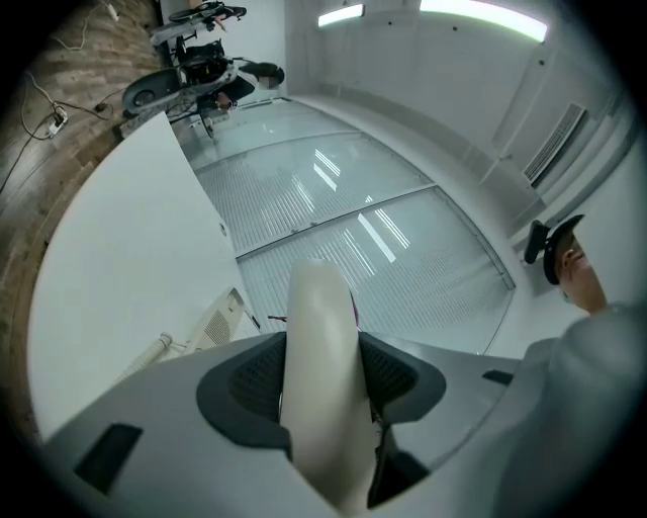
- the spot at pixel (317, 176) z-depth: 40 inches
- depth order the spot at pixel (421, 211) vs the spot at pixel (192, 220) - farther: The spot at pixel (421, 211)
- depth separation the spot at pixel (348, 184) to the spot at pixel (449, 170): 12 inches
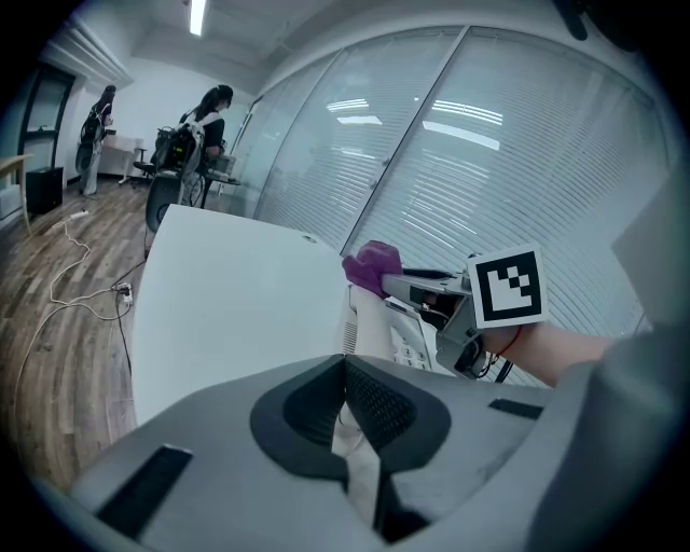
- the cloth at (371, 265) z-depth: 9 inches
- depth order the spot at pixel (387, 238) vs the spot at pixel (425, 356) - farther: The spot at pixel (387, 238)
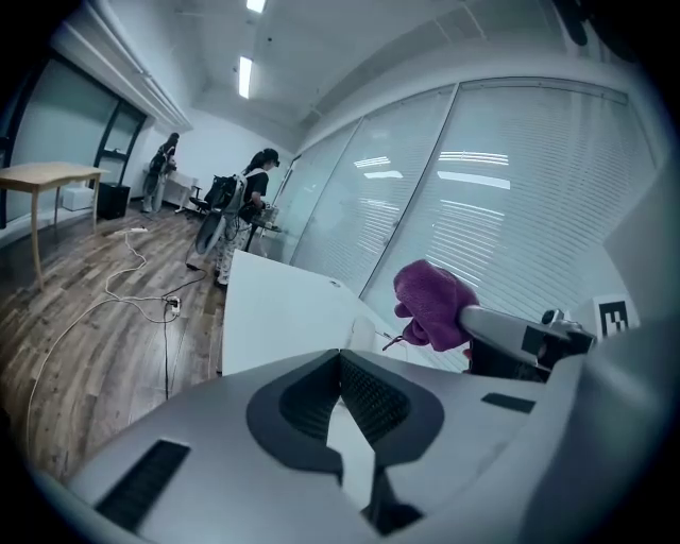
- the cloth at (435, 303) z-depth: 5 inches
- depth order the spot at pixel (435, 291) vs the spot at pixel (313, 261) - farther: The spot at pixel (313, 261)
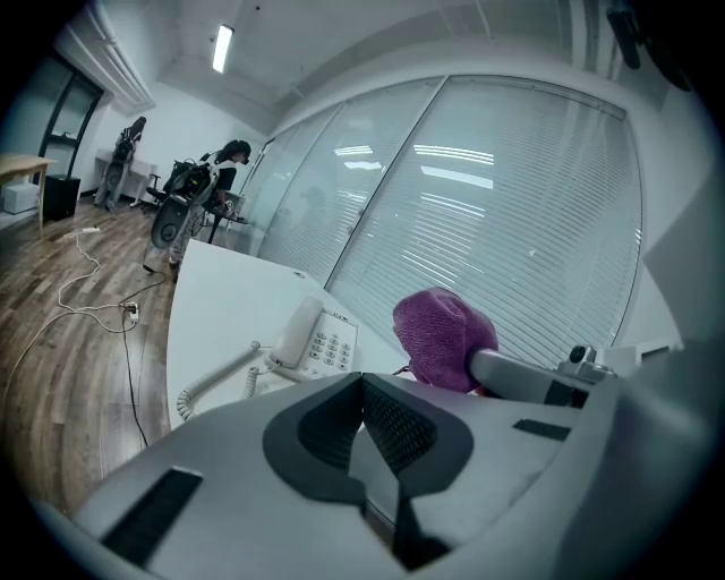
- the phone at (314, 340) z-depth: 13 inches
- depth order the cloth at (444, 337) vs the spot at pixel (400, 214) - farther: The spot at pixel (400, 214)
